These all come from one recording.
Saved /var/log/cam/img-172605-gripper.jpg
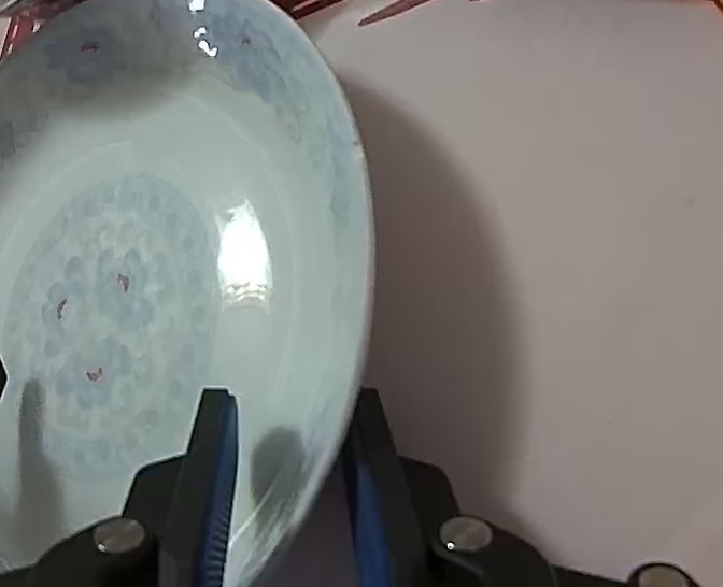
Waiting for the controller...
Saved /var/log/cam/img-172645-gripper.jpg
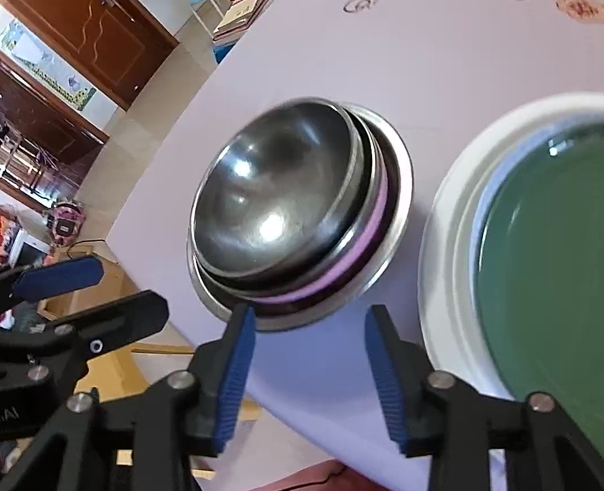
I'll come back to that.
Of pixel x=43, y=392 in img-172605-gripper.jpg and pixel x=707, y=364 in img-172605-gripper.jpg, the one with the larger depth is pixel x=43, y=392 in img-172605-gripper.jpg.
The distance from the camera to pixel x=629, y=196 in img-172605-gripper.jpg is 5 in.
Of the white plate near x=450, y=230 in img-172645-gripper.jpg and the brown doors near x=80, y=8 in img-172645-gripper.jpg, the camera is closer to the white plate.
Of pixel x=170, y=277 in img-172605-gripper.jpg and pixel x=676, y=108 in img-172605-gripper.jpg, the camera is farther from pixel x=170, y=277 in img-172605-gripper.jpg.
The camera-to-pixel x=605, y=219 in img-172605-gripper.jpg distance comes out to 5 in.
